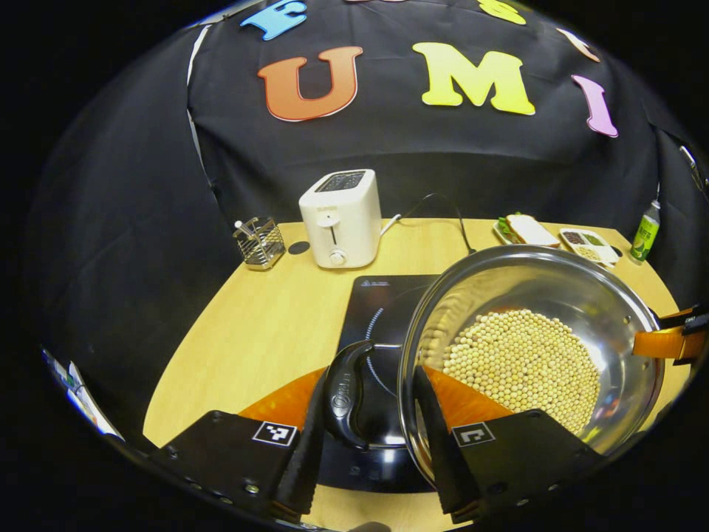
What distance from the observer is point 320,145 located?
0.561m

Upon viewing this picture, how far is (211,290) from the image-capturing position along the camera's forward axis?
0.677 m

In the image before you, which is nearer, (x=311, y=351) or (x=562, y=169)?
(x=311, y=351)

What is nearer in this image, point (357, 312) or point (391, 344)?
point (391, 344)

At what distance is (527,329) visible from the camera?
181 mm

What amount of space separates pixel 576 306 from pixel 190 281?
0.867 metres

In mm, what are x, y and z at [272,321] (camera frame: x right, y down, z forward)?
(-132, 98, 352)

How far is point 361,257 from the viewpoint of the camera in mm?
420

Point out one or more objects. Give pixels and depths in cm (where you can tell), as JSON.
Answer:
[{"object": "black induction cooktop", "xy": [384, 304], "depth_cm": 29.6}, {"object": "steel pot", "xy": [532, 256], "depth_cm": 17.8}, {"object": "white toaster", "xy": [342, 218], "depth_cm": 36.7}, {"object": "wire utensil holder", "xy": [260, 241]}]

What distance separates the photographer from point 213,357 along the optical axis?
0.976ft

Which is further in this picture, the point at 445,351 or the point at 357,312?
the point at 357,312

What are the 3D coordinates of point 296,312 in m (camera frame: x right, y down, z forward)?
(-0.093, 0.083, 0.360)

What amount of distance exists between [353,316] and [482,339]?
157mm

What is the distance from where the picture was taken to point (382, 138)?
20.90 inches

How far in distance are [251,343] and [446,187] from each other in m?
0.614

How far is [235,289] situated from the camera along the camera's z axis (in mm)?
432

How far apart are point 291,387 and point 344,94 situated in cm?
67.7

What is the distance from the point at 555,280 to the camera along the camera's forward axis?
0.580 feet
